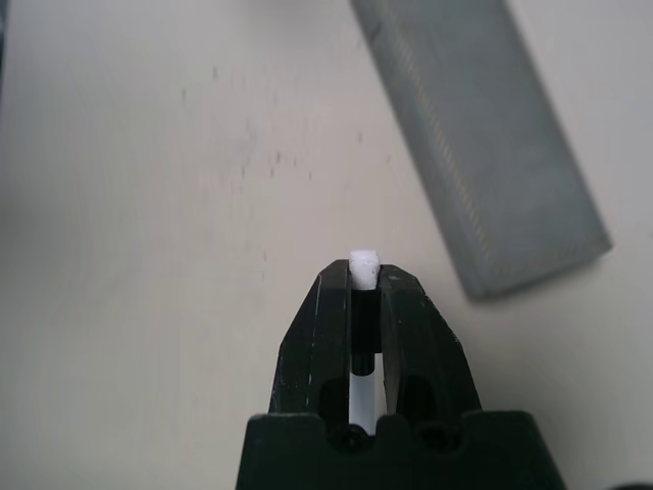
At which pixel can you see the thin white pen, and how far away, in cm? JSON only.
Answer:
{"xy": [362, 260], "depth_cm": 11.8}

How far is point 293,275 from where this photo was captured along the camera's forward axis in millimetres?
178

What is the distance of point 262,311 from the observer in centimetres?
17.8

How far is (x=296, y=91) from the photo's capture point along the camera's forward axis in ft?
0.603

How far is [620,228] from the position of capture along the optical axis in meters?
0.164

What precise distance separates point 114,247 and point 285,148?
93 mm

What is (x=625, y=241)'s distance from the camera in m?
0.164

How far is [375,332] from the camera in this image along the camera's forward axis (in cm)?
11.8

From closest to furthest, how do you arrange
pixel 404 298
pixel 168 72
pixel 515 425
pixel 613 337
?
1. pixel 515 425
2. pixel 404 298
3. pixel 613 337
4. pixel 168 72

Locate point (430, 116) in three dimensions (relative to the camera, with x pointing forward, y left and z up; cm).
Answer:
(16.1, -4.3, 5.0)

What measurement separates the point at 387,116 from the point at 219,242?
9.4 cm

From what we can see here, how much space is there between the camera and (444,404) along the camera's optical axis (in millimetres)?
71

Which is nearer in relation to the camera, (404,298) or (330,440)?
(330,440)

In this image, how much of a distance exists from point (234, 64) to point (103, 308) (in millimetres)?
130

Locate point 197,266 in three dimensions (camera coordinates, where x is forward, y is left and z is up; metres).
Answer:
(0.183, 0.058, -0.011)

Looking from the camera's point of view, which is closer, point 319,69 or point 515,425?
point 515,425

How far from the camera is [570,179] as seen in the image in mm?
145

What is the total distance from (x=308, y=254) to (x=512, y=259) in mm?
82
